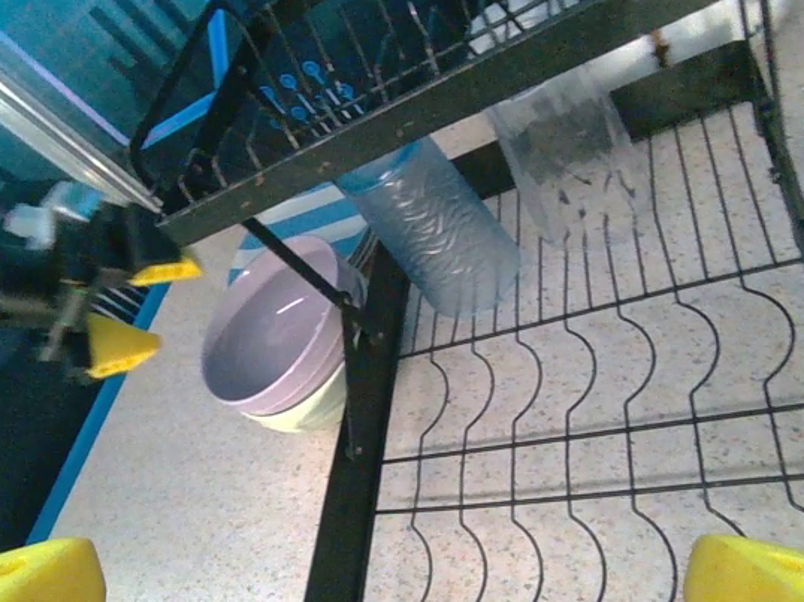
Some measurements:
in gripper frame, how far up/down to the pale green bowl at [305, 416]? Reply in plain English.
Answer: The TCP, moving up or down in the gripper's frame to center on the pale green bowl at [305, 416], needs to go 172 mm down.
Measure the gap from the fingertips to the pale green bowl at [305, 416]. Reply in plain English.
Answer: Distance from the claw tips to the pale green bowl at [305, 416] is estimated at 363 mm.
